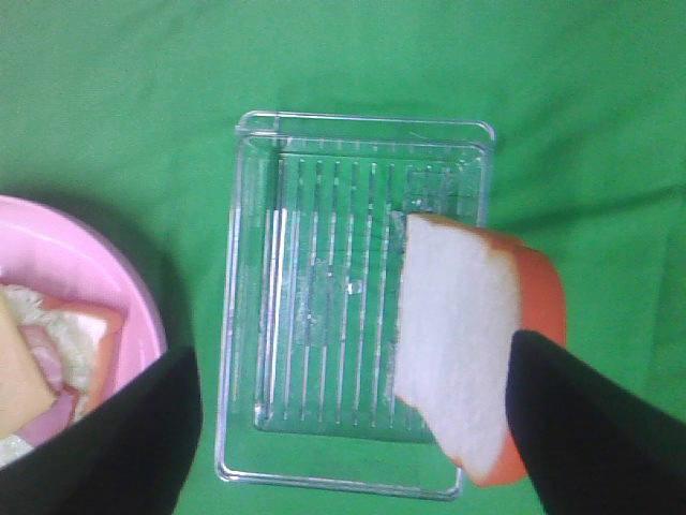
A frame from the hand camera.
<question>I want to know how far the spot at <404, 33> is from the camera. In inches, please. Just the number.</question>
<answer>12.4</answer>
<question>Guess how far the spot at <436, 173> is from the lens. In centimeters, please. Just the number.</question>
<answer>32.0</answer>
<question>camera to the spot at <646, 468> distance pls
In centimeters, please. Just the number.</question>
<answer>7.0</answer>
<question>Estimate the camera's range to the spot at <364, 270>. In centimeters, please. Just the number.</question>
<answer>32.6</answer>
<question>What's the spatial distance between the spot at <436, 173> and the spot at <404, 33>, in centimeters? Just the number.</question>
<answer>8.3</answer>
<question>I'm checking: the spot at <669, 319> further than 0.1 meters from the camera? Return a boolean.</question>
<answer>true</answer>
